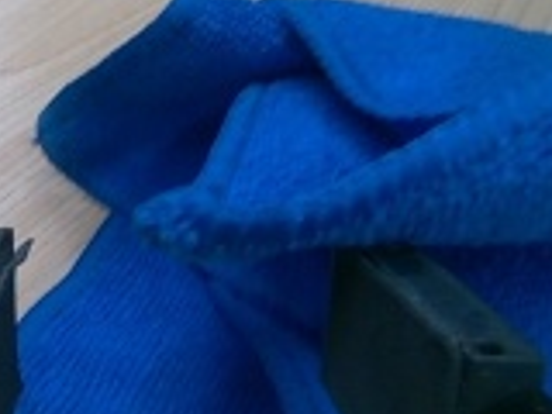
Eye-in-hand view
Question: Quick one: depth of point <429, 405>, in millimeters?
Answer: About 79 millimeters.

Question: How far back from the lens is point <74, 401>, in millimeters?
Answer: About 144 millimeters.

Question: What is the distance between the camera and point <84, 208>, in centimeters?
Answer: About 18.3 centimeters.

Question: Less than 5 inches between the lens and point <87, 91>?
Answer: No.

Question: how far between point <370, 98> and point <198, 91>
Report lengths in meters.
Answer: About 0.045 meters.

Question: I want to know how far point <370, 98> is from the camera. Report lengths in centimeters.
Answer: About 12.2 centimeters.

